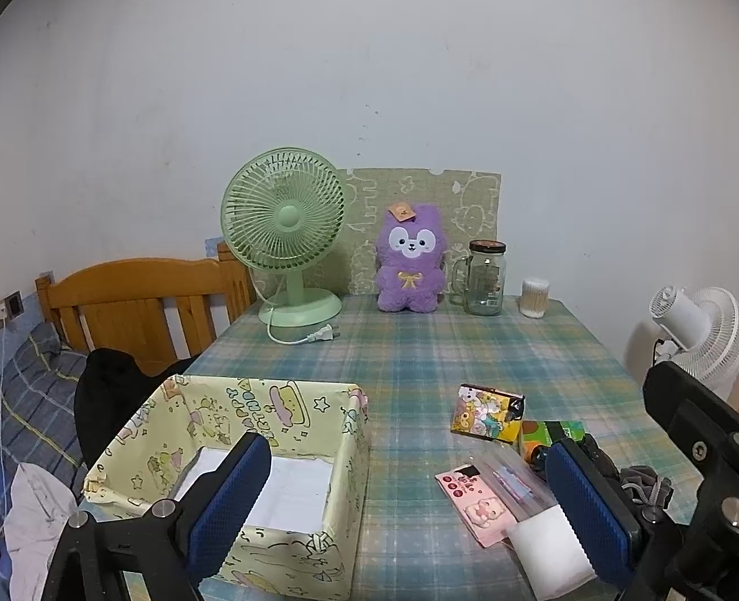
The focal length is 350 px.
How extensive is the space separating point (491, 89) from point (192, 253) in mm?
787

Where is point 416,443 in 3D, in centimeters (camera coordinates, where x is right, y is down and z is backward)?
(4.8, 15.1, -34.5)

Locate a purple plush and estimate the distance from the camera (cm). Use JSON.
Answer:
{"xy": [411, 260], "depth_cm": 66.2}

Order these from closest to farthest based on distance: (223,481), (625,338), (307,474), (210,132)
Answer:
(223,481) < (307,474) < (210,132) < (625,338)

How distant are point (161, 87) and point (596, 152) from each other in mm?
1069

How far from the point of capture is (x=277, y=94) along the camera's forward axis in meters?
0.657

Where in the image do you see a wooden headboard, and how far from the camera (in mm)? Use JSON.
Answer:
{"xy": [137, 305], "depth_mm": 834}

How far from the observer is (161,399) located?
10.89 inches

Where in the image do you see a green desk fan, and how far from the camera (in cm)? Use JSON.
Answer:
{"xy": [287, 237], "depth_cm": 55.4}

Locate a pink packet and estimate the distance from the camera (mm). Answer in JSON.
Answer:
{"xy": [473, 500], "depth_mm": 255}

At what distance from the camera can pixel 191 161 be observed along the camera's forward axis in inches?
28.32

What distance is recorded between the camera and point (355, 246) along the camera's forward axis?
0.766 m

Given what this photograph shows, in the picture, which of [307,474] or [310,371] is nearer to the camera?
[307,474]

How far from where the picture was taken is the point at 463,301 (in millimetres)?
728

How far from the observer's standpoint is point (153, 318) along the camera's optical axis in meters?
0.844

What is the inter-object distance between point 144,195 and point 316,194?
1.834 feet

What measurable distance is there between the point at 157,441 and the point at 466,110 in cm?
75.9

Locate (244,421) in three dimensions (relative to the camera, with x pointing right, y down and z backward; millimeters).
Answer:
(-121, 111, -301)

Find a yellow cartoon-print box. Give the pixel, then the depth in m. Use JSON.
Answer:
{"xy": [291, 443], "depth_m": 0.303}

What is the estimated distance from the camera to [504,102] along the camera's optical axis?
2.034 feet

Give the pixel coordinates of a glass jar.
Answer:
[485,280]

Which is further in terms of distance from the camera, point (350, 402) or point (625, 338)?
point (625, 338)

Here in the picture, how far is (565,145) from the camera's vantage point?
63.1cm
